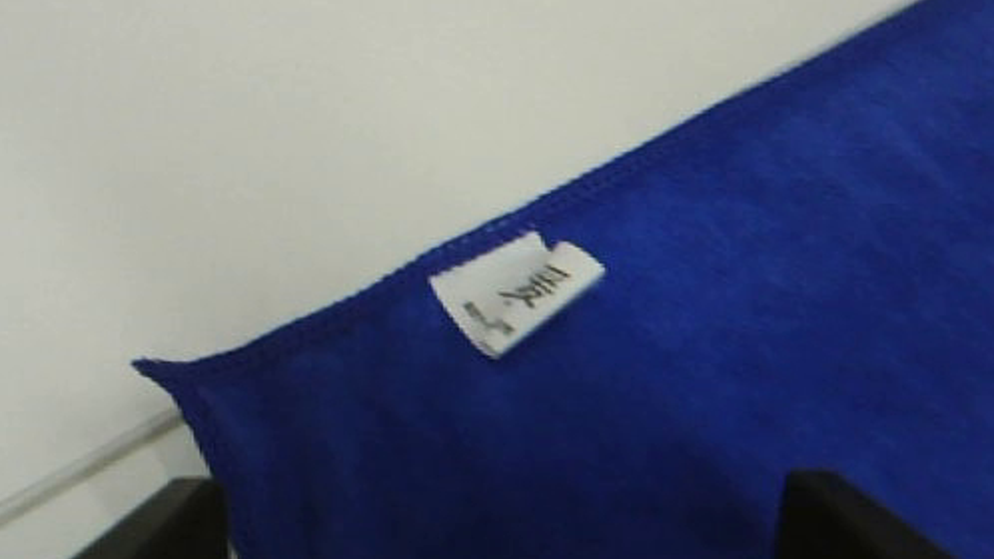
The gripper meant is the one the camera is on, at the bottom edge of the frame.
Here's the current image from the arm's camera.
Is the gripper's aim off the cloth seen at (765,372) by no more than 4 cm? No
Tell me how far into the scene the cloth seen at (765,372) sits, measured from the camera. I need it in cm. 19.7 cm
